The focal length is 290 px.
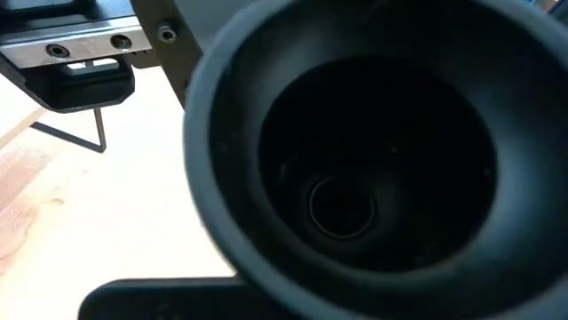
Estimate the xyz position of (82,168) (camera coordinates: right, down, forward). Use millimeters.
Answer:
(-282, 8, 395)

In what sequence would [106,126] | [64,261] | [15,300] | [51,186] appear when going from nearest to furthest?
[15,300] < [64,261] < [51,186] < [106,126]

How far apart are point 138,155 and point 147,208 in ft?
0.308

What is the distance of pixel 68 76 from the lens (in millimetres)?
101

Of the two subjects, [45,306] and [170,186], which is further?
[170,186]

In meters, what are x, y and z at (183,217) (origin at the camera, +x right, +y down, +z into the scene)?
(-0.146, 0.077, 0.406)

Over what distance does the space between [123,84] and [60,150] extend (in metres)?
0.389

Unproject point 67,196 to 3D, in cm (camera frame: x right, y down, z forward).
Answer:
(-28.1, 4.4, 36.6)

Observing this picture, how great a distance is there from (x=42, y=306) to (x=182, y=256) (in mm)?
143

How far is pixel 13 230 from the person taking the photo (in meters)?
0.324

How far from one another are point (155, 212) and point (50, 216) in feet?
0.387

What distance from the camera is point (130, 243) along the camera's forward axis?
1.180 feet

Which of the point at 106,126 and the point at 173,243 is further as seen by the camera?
the point at 106,126

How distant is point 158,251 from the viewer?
36.7cm

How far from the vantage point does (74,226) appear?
0.348 m

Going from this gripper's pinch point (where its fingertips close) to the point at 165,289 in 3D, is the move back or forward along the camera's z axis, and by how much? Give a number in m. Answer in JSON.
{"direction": "back", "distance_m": 0.074}

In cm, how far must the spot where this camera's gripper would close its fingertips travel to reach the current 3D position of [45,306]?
34.3

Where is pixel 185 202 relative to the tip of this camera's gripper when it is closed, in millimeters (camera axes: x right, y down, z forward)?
(-158, 39, 312)

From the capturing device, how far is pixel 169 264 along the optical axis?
36.2 cm

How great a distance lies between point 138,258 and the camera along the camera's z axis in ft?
1.159

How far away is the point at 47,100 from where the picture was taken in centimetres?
10.3

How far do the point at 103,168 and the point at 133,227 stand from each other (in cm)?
10.3

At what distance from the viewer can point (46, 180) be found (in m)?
0.368

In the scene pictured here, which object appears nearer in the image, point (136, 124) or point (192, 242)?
point (192, 242)

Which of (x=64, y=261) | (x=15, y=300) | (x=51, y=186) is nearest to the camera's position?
(x=15, y=300)

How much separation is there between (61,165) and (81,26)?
0.391m

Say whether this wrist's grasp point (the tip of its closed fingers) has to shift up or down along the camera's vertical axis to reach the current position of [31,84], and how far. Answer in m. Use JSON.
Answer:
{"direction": "up", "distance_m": 0.046}
